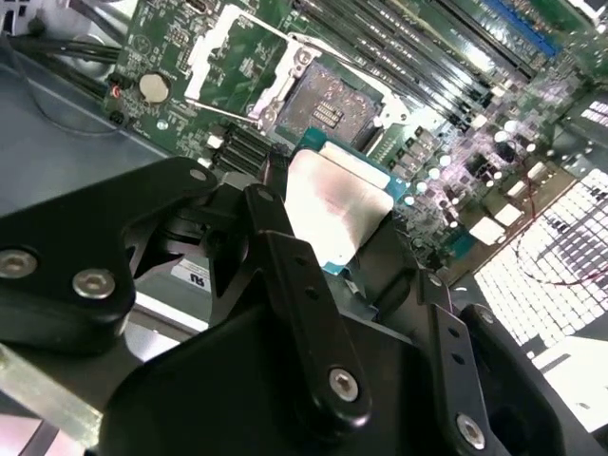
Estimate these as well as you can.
Is the gap between the camera and the cpu at 332,203 smaller than 0.2m?
Yep.

Distance of the surface at 197,413 from the lens? I need it in m.
0.056m.

How far away from the viewer does the surface at 131,50 sit? I need it in m.
0.256m.

I need the actual distance from the surface at 131,50 to the cpu at 332,203, not the on-screen one. I need it in m.
0.204m.

Looking at this photo, would you say the surface at 554,46 is nearer to the camera than the surface at 258,361?
Nope.

What's the distance to the surface at 340,369 from the camera position? I need it in m.
0.065m.

Quick check: how far is the surface at 197,413 from the surface at 15,95? I need it in m.
0.272m.

